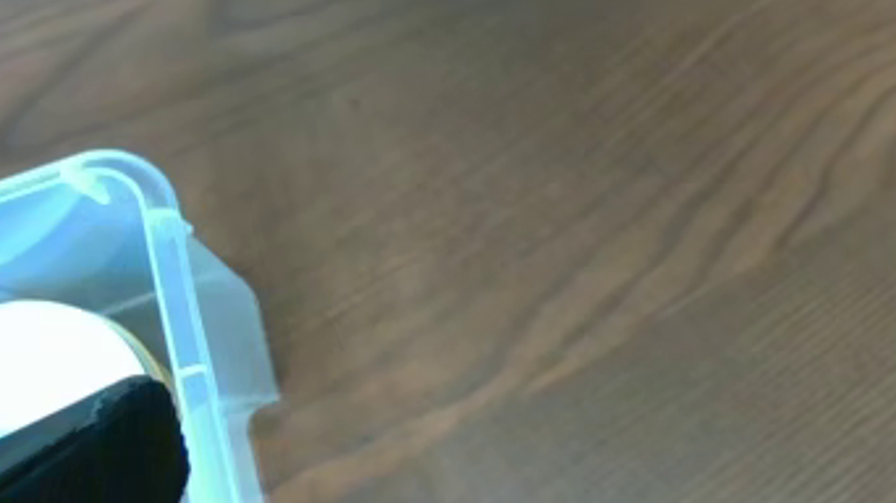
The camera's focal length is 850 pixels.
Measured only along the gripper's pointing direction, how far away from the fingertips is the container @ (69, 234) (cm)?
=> Around 20 centimeters forward.
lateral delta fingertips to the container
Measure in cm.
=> 19 centimeters to the left.
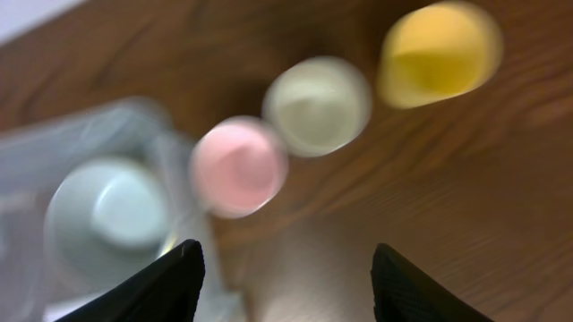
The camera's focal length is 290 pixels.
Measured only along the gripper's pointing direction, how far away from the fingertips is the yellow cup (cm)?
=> Around 19 centimeters forward.
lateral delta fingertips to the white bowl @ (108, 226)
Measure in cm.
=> 19 centimeters to the left.
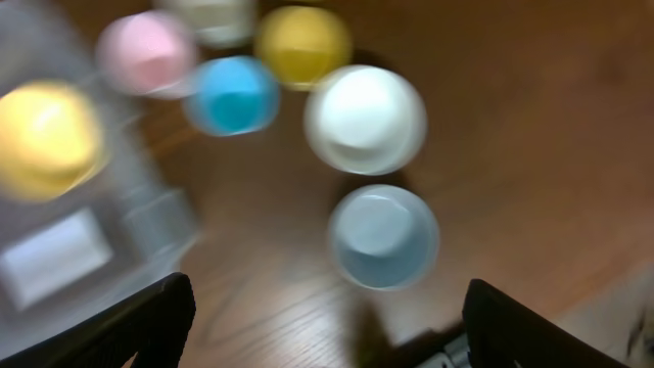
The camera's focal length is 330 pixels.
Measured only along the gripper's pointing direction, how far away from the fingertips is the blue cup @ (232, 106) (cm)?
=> Around 31 centimeters forward.
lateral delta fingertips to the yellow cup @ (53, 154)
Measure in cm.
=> 32 centimeters to the left.
